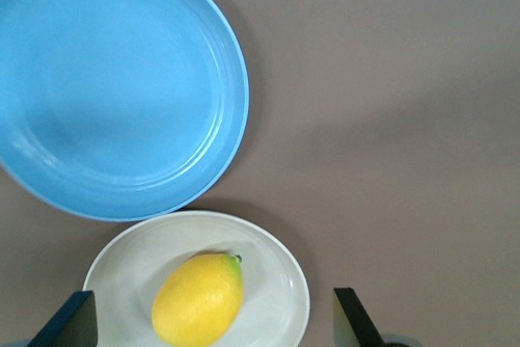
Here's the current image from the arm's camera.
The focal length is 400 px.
How far forward of the tool tip is the lemon at (196, 303), along the tool axis? No need to be exact. Spell it out.
Answer: Five inches.
Are you pointing at the lemon at (196, 303) closely enough that the miss is under 1.7 inches? Answer yes or no.
Answer: No.
